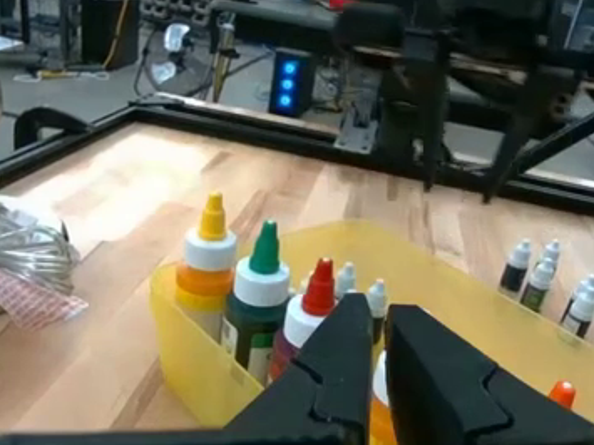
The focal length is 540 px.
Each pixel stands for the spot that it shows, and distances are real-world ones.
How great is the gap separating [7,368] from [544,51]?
387mm

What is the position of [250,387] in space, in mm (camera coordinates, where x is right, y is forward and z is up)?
(-22, 268, -81)

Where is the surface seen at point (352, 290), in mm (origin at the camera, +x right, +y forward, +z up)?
(41, 391, -49)

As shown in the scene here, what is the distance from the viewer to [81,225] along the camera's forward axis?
23.15 inches

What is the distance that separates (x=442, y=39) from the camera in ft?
1.004

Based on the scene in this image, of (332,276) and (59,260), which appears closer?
(332,276)

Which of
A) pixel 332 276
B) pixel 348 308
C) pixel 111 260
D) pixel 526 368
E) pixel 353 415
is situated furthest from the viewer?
pixel 111 260

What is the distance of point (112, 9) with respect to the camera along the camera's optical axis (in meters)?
4.163

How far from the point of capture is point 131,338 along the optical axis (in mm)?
419

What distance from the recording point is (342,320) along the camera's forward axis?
8.9 cm

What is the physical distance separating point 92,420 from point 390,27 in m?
0.296

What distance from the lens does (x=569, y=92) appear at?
0.280 m

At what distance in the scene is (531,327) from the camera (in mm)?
343

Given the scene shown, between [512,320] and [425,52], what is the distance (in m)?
0.183

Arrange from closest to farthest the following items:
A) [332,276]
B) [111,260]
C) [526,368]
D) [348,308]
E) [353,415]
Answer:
[353,415] < [348,308] < [332,276] < [526,368] < [111,260]

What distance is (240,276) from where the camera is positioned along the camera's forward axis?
28.7 cm

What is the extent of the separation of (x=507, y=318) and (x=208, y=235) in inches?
8.06

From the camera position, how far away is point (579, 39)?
0.278 meters

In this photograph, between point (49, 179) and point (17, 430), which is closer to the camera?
point (17, 430)

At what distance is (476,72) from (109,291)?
0.347 metres

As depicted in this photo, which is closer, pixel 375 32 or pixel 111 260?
pixel 375 32

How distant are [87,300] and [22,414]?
0.446ft

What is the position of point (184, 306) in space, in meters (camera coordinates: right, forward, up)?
(-0.065, 0.324, -0.050)
